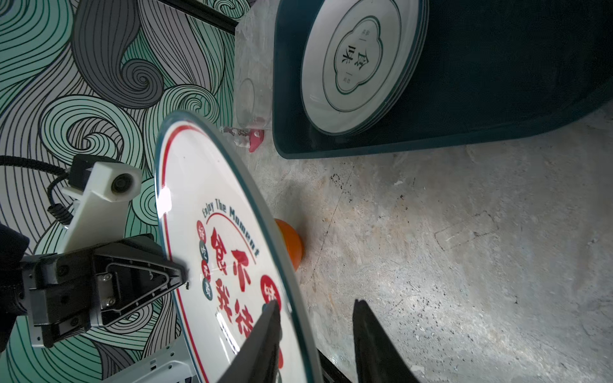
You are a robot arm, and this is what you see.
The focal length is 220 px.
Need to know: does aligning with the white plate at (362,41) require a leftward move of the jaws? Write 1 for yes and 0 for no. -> 0
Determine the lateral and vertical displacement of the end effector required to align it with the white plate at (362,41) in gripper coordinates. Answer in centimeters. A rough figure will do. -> Right: 6 centimeters / up: 12 centimeters.
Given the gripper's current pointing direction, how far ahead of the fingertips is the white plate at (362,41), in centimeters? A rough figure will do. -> 26 centimeters.
